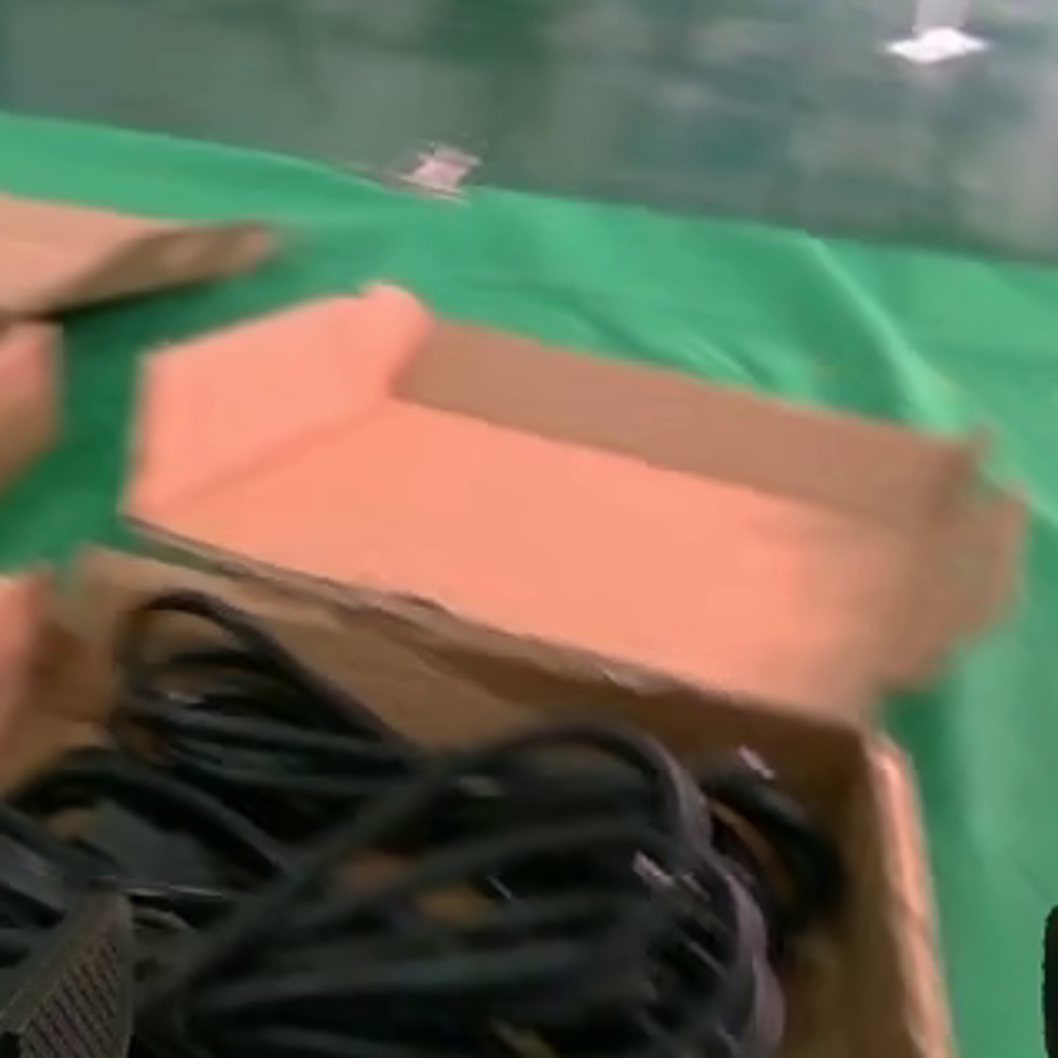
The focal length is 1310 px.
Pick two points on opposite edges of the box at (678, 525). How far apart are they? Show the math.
True span ≈ 26.4 cm
Edges: (143, 386), (1000, 609)
Apparent span = √((1000 - 143)² + (609 - 386)²) = 886 px
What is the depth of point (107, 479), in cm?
48.4
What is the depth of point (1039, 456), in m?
0.537
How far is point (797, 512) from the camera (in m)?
0.487
